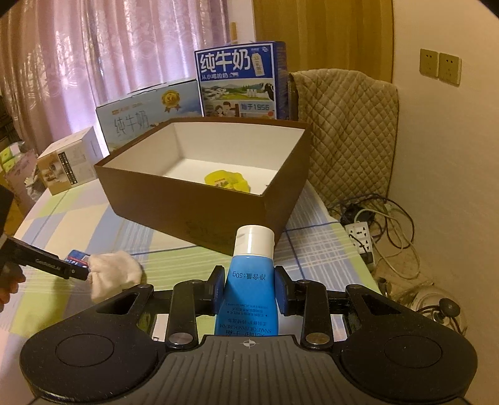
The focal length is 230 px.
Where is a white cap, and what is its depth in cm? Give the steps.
Pixel: (253, 239)
Endpoints: (235, 239), (274, 242)
Size in pixels = √((274 - 235)² + (242 - 239)²) = 39 px
True size ≈ 2.4 cm
Depth = focal length × true size / size in pixels = 230 × 2.4 / 39 = 14.2 cm
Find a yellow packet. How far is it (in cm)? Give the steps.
Pixel: (224, 179)
Endpoints: (206, 175), (247, 183)
Size in pixels = √((247 - 206)² + (183 - 175)²) = 42 px
True size ≈ 8.0 cm
Depth = focal length × true size / size in pixels = 230 × 8.0 / 42 = 43.8 cm
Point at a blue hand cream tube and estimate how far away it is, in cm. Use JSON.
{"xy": [248, 310], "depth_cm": 11.3}
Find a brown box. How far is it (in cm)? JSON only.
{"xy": [151, 179], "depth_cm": 29.7}
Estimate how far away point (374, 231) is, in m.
0.77
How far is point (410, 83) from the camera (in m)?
0.56
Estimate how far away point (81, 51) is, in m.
0.92
